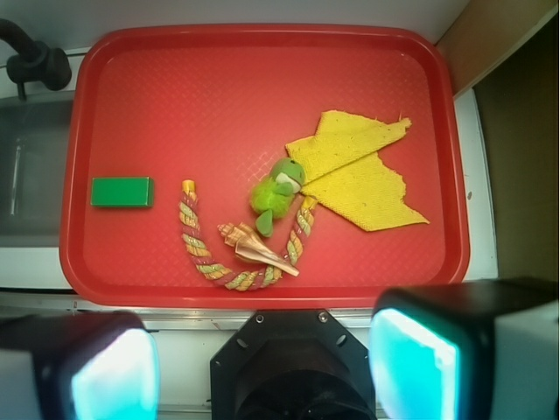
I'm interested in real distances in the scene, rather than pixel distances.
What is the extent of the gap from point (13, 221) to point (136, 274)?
0.509 ft

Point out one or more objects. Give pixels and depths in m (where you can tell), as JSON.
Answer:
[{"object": "red plastic tray", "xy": [263, 61], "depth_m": 0.312}, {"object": "striped rope toy", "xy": [213, 271]}, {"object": "small matte dark-green brick-shaped block", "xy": [123, 192], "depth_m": 0.287}]

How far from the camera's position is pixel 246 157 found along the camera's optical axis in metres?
0.30

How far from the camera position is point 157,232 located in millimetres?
293

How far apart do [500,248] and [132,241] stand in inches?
15.39

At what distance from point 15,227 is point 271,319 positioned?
0.964 feet

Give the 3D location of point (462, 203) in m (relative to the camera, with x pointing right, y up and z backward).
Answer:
(0.201, 0.011, -0.286)

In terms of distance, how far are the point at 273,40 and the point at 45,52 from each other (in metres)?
0.25

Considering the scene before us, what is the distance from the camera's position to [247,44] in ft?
1.03

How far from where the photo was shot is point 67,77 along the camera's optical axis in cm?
30.8

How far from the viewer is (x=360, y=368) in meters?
0.26

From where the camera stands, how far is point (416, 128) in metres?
0.31

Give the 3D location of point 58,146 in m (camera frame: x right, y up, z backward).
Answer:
(-0.229, 0.075, -0.304)

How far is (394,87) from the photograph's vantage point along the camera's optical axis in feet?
1.02

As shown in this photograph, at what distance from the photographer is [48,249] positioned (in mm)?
294
